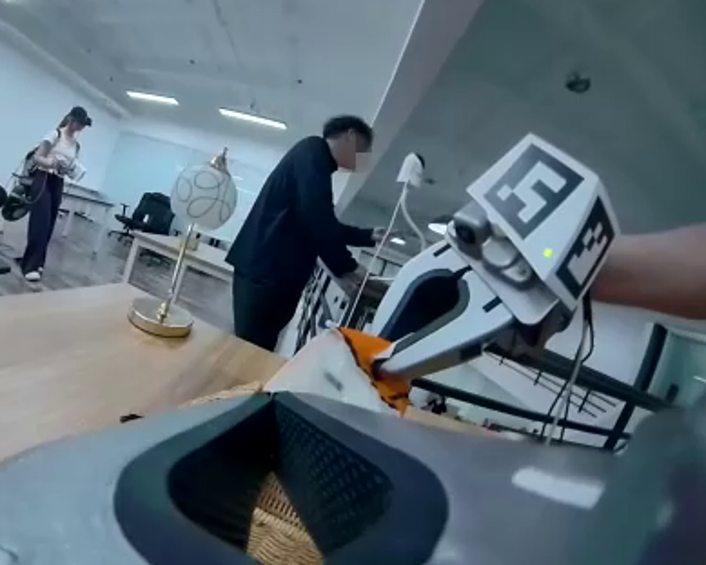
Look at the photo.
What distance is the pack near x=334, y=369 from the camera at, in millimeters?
188 millimeters
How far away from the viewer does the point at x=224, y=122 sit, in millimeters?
4538 millimeters
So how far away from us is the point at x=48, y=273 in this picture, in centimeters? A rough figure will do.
161 centimeters
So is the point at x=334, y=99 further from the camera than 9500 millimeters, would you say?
No
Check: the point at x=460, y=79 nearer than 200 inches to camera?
Yes
